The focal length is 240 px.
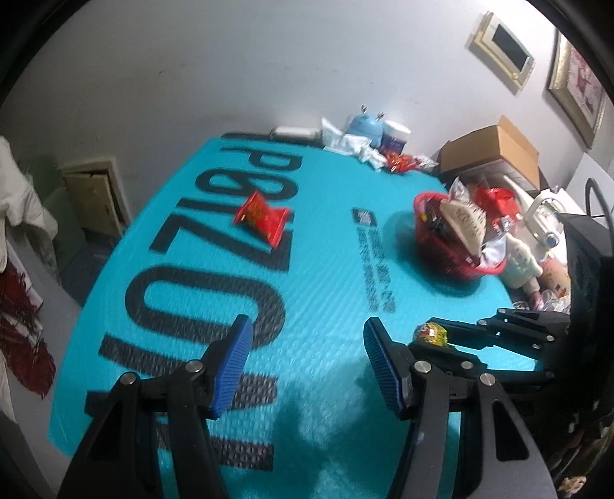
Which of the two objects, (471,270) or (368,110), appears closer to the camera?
(471,270)

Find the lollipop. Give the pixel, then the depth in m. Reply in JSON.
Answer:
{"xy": [431, 334], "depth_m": 0.146}

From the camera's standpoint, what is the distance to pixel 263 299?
23.2 centimetres

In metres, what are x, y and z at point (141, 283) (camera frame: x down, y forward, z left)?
(0.026, 0.208, 0.176)

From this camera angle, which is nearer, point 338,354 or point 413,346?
point 413,346

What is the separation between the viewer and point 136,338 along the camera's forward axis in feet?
0.56

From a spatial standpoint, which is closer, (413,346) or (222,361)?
(222,361)

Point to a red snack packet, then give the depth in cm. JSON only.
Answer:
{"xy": [263, 217], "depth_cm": 27.5}

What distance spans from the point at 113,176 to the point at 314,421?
3.052ft

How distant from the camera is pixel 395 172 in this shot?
1.624ft

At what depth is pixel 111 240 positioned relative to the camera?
0.80 meters

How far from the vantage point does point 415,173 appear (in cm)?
52.6

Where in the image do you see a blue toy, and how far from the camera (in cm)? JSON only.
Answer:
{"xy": [363, 125], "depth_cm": 48.3}

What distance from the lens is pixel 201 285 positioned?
228 millimetres

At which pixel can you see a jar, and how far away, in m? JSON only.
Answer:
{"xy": [395, 140], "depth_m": 0.509}

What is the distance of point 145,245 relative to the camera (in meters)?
0.24

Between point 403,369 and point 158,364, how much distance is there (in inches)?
7.62

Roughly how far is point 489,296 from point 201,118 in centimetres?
76.3

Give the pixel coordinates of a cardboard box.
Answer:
(495, 150)

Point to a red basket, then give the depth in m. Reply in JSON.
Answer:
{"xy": [453, 265], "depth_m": 0.268}

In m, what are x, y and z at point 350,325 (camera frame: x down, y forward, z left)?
(0.066, 0.230, -0.045)

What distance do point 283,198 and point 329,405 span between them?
11.27 inches

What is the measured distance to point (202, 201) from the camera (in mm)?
314
